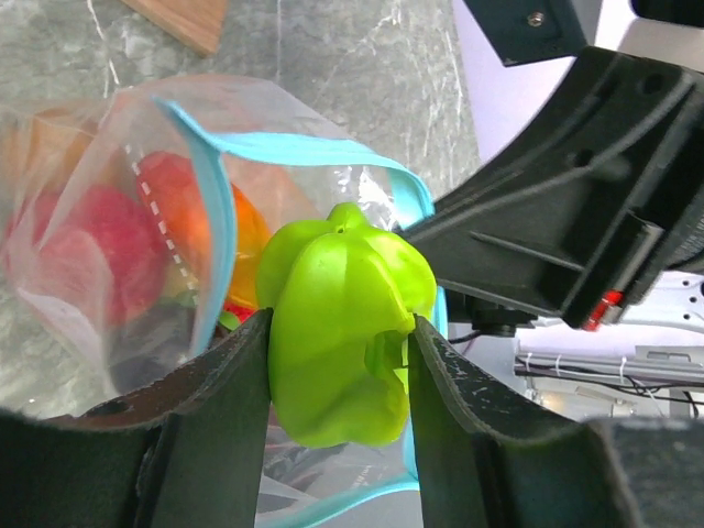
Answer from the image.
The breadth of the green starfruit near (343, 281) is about 4 centimetres.
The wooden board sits 37 centimetres from the camera.
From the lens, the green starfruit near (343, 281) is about 13 centimetres away.
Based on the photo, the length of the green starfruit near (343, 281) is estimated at 7 centimetres.
